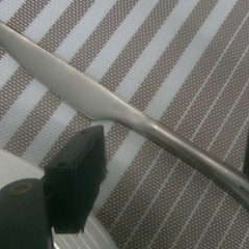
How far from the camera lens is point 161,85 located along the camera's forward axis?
6.17 inches

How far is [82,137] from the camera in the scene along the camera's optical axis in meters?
0.088

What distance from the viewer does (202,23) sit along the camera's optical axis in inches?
6.36

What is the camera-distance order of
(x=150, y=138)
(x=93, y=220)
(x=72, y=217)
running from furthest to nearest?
(x=150, y=138) > (x=93, y=220) > (x=72, y=217)

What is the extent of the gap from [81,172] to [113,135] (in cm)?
7.9

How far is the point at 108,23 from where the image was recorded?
0.527 ft

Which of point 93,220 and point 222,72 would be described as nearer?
point 93,220

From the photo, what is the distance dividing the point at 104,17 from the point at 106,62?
0.109 feet

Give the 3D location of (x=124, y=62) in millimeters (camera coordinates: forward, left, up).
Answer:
(158, -1, 43)

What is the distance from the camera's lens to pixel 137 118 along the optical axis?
152mm

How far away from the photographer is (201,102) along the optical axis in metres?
0.156

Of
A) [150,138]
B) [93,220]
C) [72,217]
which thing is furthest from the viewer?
[150,138]

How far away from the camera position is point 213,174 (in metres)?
0.146

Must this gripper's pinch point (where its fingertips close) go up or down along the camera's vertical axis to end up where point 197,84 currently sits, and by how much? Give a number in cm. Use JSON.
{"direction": "up", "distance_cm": 3.5}

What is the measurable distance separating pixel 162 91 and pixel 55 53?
0.251ft

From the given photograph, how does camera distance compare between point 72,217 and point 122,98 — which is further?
point 122,98

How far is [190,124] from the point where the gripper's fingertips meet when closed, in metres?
0.050

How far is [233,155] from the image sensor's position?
0.152 m

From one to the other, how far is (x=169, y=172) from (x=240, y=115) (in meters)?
0.067

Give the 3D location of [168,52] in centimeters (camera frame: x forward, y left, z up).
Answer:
(15.9, -3.2, 5.2)

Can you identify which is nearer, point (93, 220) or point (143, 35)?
point (93, 220)

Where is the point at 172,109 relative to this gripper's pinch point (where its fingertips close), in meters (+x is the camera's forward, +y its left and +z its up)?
(0.045, -0.010, 0.017)

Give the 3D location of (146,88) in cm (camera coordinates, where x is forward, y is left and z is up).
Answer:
(15.6, -1.6, 2.5)

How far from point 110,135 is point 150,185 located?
0.042m

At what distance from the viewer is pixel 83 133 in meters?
0.092

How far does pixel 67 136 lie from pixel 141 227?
3.03 inches

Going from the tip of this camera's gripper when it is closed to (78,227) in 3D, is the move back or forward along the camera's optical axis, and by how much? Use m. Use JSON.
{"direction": "back", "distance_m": 0.037}
